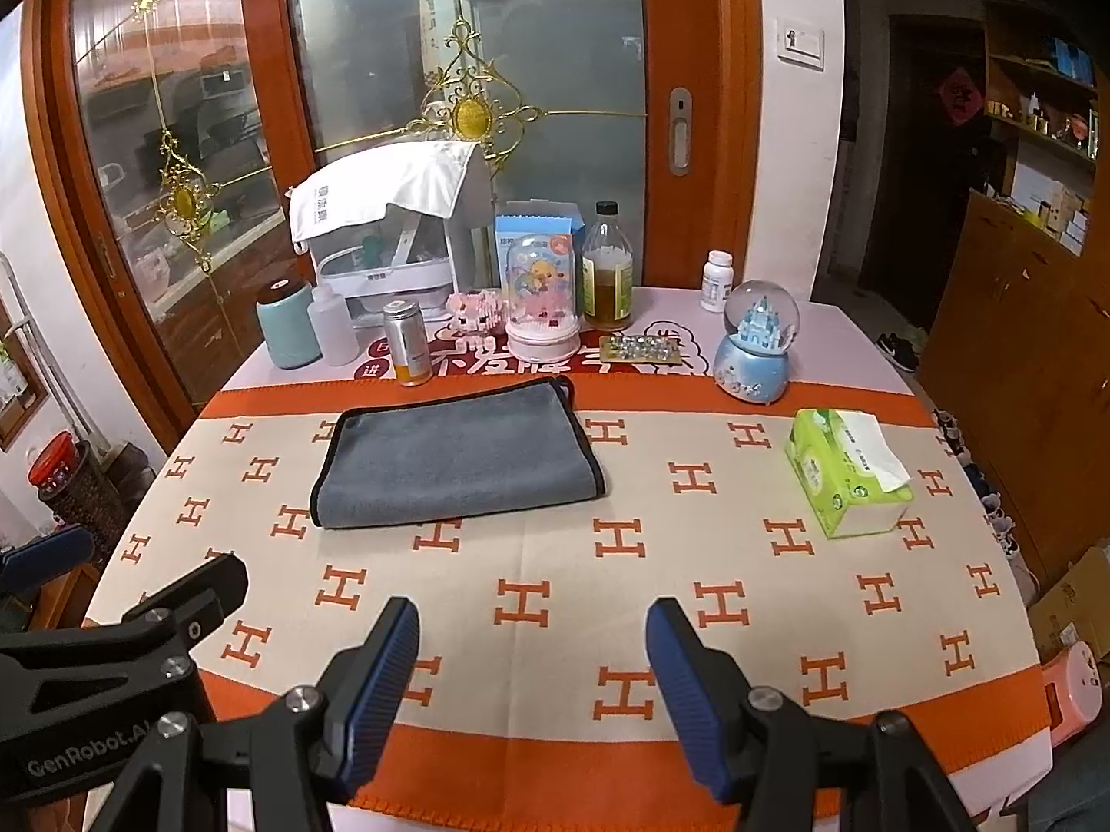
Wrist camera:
If you read the image row by row starting at the top edge, which of the snow globe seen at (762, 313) or the green tissue pack comes up first?
The snow globe
To slide the pink toy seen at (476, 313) horizontally in the image until it touches the snow globe, which way does the pink toy move, left or right?
Right
To shrink the gap between the green tissue pack and the pink toy, which way in the picture should the green tissue pack be slid, left or right?
Left
With the camera held level facing north, which way from centre lies the snow globe, east or west?
East
If the pink toy were picked up and set down right beside the green tissue pack, would it have moved mostly toward the camera or away from the camera?
Toward the camera
